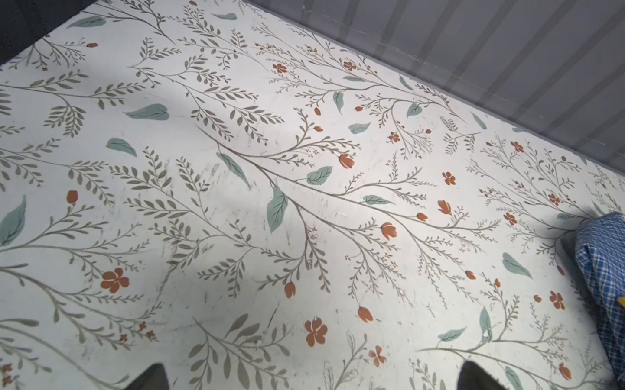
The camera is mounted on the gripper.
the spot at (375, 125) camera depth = 32 cm.
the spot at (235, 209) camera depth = 22 cm.
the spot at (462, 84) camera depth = 44 cm.
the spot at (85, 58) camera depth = 26 cm.
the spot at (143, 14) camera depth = 31 cm.
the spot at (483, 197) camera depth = 31 cm.
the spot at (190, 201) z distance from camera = 21 cm.
